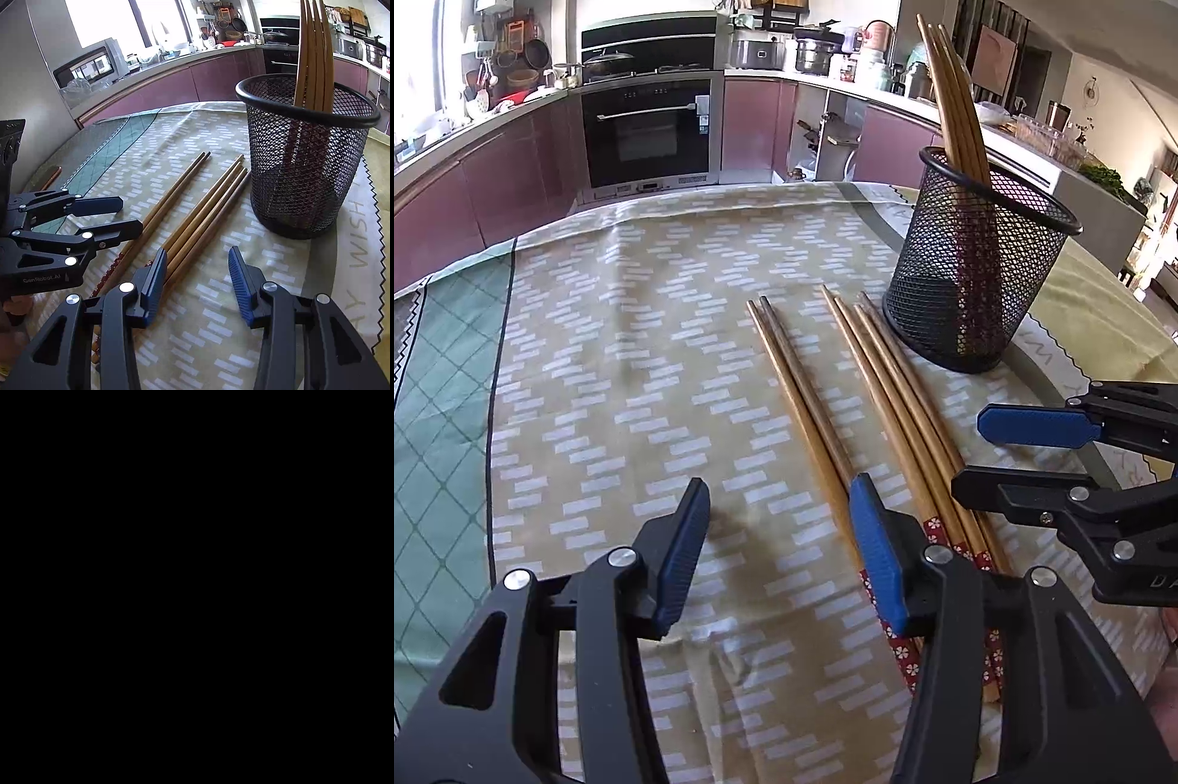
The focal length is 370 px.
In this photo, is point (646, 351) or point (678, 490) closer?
point (678, 490)

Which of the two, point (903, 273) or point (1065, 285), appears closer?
point (903, 273)

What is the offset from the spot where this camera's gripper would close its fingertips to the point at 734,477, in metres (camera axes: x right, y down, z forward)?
(-0.016, -0.003, 0.003)

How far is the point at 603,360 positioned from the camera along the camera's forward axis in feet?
0.525

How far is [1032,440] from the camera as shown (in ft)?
0.458

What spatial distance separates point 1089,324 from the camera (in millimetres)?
243

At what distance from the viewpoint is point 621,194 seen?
1.899 m

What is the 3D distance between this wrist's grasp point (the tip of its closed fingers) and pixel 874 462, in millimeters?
41

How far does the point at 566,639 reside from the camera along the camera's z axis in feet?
0.279

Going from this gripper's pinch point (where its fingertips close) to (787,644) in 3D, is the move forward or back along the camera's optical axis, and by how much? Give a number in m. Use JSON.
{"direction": "back", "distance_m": 0.033}

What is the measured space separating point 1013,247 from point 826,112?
1687 mm

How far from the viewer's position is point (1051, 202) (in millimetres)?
145

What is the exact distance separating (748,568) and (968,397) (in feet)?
0.434

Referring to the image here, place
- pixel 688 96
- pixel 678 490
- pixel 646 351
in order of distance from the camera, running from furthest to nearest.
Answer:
pixel 688 96 > pixel 646 351 > pixel 678 490

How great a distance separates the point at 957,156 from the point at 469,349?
0.946ft

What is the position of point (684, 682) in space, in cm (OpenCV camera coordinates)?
(-3.0, 8.9, 8.4)

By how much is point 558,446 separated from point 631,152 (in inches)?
90.30

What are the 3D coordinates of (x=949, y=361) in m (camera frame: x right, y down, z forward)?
(0.086, -0.016, 0.182)

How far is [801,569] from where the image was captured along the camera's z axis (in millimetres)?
114

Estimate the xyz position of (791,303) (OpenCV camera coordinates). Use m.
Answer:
(0.003, -0.049, 0.201)

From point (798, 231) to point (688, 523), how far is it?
22.6 cm

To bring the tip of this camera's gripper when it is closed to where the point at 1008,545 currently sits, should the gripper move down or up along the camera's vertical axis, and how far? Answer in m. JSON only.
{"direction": "down", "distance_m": 0.028}

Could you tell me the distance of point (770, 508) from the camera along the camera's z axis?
128 mm

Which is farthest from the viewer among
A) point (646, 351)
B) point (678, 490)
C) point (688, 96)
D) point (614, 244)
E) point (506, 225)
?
point (688, 96)

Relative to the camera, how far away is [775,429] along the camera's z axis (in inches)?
5.86

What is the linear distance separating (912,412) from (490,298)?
0.831 feet

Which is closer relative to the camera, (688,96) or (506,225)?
(506,225)
